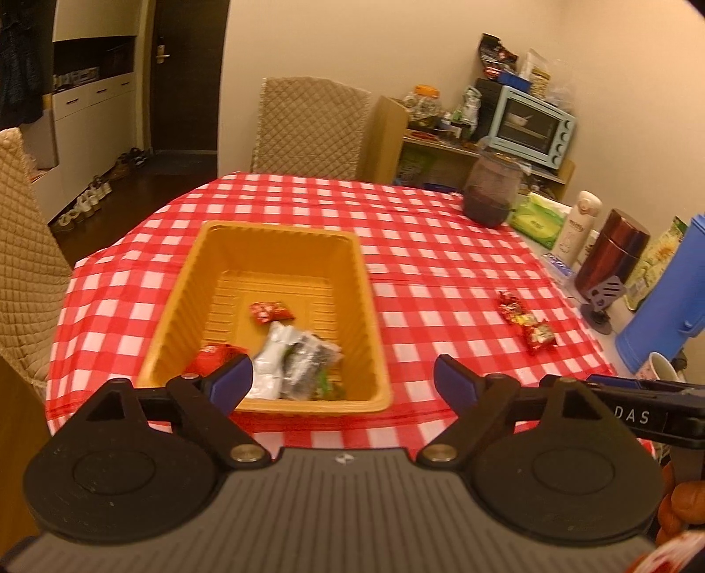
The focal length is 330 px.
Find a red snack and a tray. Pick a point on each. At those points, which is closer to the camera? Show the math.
Red snack: pixel (265, 313), depth ≈ 38.0 cm
Tray: pixel (238, 265), depth ≈ 45.0 cm
Depths: 38.0 < 45.0
Closer to the camera: red snack
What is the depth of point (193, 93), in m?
2.512
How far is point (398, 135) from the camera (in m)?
1.165
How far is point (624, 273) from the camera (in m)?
0.500
